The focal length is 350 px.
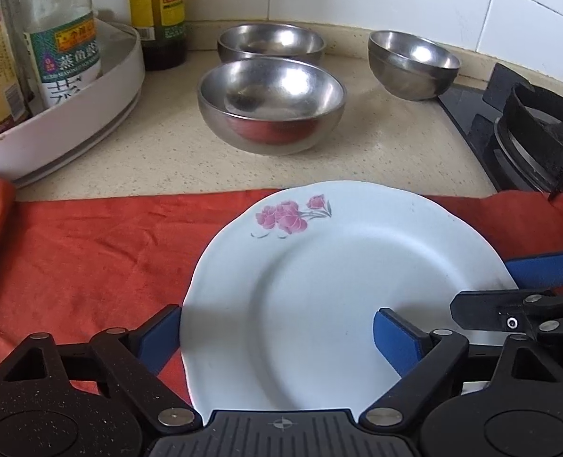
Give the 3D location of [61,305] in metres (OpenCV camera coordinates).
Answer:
(-0.132, 0.046, 0.178)

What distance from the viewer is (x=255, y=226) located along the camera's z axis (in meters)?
0.169

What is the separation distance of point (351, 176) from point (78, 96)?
23.1 centimetres

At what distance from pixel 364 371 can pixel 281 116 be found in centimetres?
20.9

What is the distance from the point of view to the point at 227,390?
4.95 inches

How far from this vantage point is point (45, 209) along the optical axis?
0.737 feet

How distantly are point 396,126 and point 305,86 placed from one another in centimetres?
10.7

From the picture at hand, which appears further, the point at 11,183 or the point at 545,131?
the point at 545,131

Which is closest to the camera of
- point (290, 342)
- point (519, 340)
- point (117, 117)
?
point (519, 340)

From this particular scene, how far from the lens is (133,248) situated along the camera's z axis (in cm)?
21.0

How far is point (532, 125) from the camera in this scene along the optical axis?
267 millimetres

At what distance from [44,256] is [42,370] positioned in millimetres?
155

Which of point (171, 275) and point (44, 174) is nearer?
point (171, 275)

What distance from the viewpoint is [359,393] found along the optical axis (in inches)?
5.42

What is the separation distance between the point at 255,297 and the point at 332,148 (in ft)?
0.598

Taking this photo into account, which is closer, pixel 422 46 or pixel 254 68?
pixel 254 68

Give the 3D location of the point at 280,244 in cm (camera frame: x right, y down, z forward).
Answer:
(0.0, 0.8, 16.8)

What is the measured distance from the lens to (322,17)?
1.386ft

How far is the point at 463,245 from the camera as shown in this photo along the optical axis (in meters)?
0.173

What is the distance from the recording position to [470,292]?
0.450 feet

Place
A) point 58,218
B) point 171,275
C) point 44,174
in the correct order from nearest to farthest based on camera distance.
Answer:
point 171,275 → point 58,218 → point 44,174

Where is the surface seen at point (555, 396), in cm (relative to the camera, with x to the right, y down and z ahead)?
(6.0, 3.6, 5.2)

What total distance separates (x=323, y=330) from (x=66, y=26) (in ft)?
0.882
